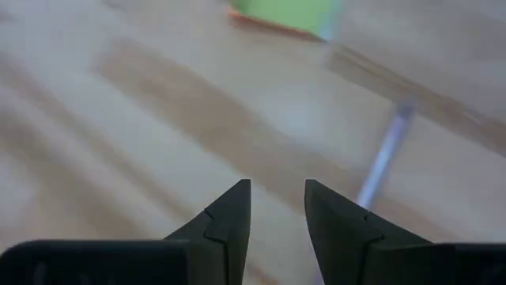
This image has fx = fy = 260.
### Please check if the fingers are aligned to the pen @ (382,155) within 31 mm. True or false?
false

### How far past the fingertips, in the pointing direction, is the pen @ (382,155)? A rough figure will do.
It's 48 mm.

